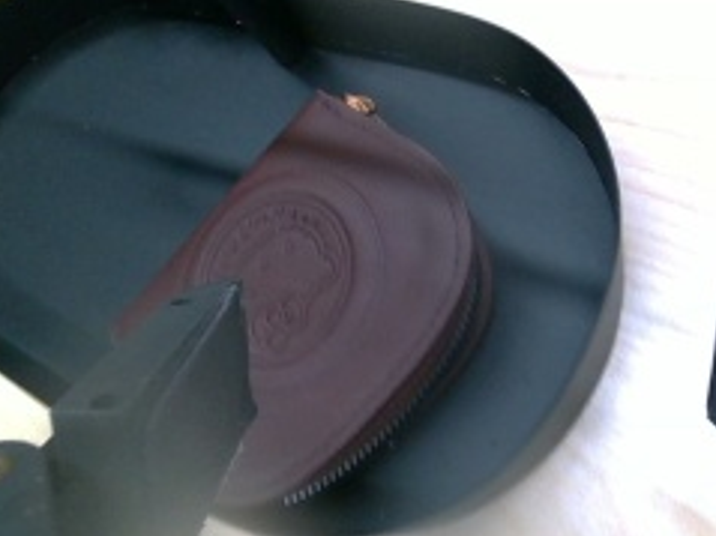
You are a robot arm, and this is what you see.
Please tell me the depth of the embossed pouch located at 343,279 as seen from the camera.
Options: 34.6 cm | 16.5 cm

16.5 cm

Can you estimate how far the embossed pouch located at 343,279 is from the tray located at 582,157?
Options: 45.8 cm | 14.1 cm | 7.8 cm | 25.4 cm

7.8 cm

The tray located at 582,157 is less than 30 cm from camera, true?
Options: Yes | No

Yes

